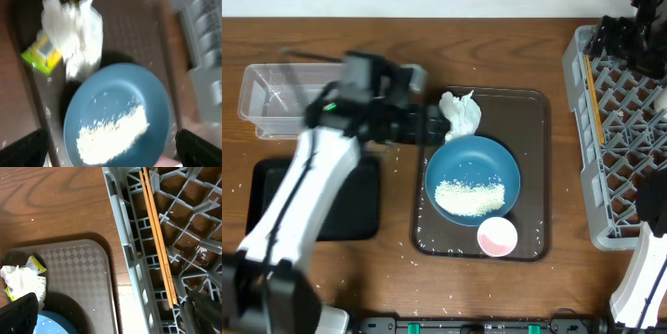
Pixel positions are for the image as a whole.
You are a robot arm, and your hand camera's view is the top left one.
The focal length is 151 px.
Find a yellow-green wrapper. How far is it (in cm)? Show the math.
Pixel: (42, 55)
Endpoints: (33, 67), (52, 46)
Size in the image = √((52 - 33)² + (67 - 46)²) = 28 px
Real size ≈ 4.0 cm
Depth = focal length × real size / size in the image = 151 × 4.0 / 28 = 21.6 cm
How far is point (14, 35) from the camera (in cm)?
22.2
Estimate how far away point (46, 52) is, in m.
0.216
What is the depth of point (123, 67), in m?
0.250
